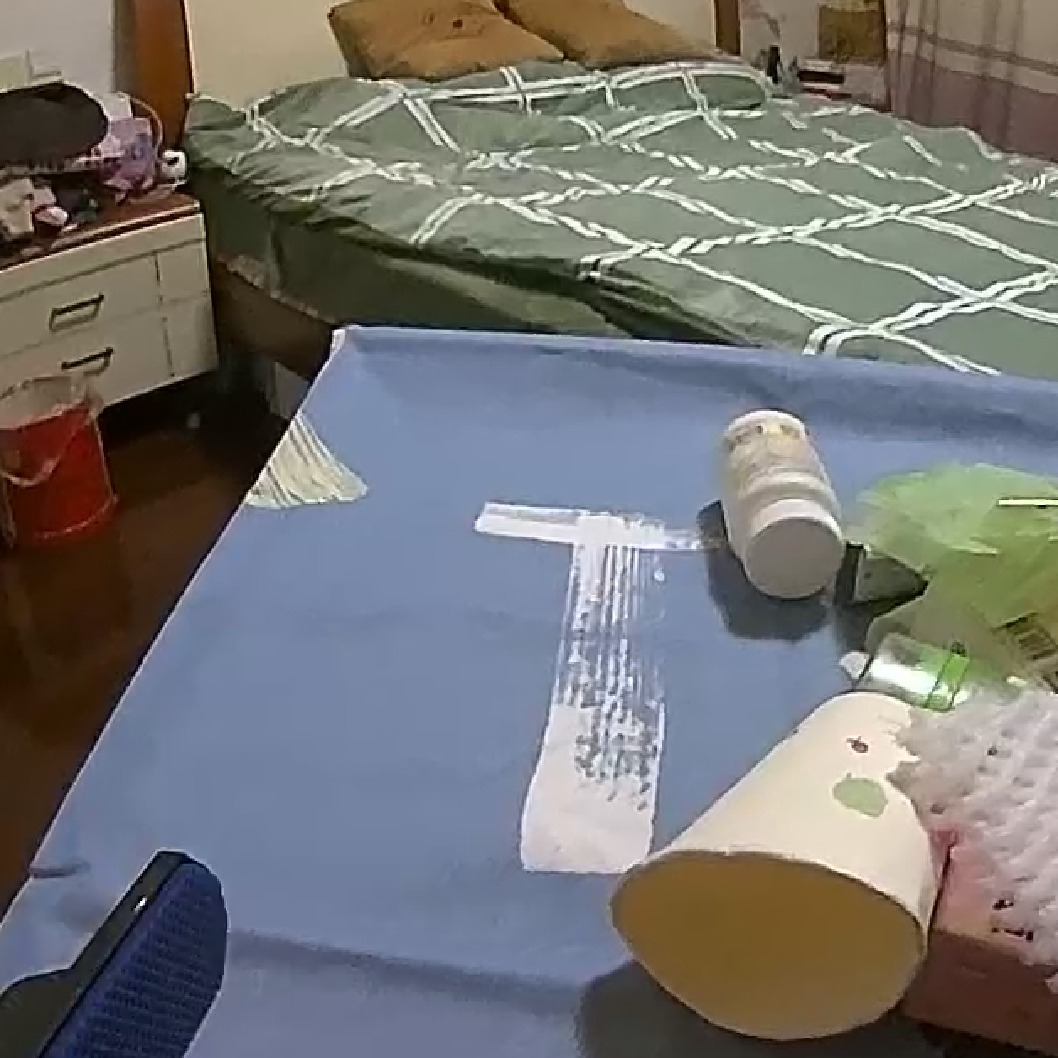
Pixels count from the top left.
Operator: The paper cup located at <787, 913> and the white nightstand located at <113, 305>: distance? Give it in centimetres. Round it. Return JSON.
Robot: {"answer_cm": 198}
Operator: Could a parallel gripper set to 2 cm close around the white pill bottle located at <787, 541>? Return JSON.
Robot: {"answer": false}
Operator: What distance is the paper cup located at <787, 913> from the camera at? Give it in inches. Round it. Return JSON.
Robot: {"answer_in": 9}
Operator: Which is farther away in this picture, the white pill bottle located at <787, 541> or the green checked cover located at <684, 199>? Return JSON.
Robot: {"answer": "green checked cover"}
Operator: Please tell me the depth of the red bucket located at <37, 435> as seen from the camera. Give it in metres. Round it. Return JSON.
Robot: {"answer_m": 1.61}
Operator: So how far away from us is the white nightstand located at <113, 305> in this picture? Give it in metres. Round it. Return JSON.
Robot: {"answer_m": 1.79}
